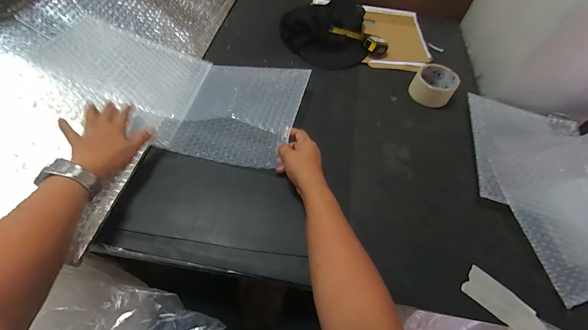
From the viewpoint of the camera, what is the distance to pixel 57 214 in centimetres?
30.6

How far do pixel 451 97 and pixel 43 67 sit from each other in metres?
0.76

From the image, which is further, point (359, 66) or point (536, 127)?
point (359, 66)

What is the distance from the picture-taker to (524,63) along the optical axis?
53.5cm

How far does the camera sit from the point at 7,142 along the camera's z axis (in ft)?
1.31

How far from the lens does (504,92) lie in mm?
572

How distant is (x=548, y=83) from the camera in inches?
19.68

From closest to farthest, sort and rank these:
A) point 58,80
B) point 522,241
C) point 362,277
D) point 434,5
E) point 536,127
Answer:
1. point 362,277
2. point 522,241
3. point 58,80
4. point 536,127
5. point 434,5

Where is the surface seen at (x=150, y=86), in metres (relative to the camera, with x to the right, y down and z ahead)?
(-0.268, -0.147, 0.514)

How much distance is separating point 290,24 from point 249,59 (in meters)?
0.12

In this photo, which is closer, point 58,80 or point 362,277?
point 362,277

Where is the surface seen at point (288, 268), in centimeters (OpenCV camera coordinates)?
(-0.7, 14.7, 39.1)

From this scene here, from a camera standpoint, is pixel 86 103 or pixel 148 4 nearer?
pixel 86 103

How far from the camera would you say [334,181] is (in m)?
0.48

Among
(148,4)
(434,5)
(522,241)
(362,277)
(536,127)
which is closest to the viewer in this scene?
(362,277)

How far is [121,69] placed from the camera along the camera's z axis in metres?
0.51

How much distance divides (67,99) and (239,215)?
34.4 cm

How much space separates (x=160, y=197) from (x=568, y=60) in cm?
72.3

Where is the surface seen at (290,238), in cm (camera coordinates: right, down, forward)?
(-0.5, 11.0, 41.1)

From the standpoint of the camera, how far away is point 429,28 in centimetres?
76.6

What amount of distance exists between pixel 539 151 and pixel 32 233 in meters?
0.74

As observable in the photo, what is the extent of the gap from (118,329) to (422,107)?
2.093 feet

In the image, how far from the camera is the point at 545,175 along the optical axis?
46.2cm
